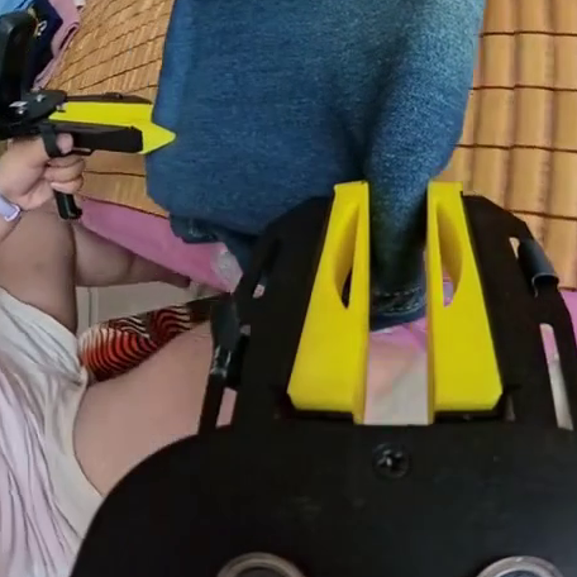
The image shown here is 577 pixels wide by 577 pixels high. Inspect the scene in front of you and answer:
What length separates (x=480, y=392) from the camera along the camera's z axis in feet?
0.199

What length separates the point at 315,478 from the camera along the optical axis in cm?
5.4

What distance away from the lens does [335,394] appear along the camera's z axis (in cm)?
6.8

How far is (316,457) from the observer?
5.6cm

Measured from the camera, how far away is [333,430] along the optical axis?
58 millimetres

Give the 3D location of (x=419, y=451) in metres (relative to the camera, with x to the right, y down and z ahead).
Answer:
(0.018, 0.026, 0.052)

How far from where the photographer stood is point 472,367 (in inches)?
2.52

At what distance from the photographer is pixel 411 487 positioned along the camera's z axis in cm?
4.9

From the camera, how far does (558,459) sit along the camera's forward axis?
0.142ft

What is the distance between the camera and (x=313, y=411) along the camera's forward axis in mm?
67
